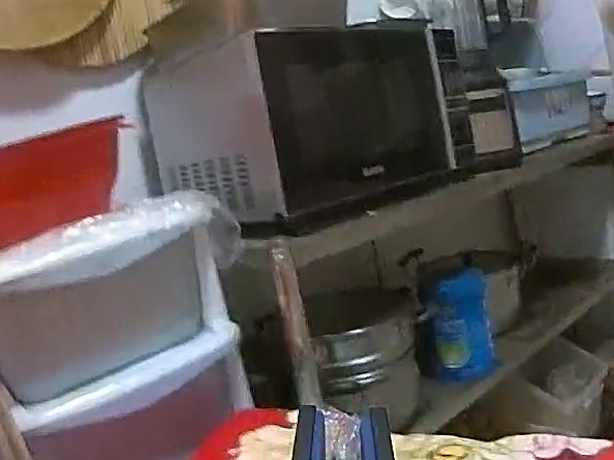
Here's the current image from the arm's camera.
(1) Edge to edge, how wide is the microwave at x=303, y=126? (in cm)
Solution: 27.8 centimeters
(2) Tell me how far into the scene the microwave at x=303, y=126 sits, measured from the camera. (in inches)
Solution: 33.9 inches
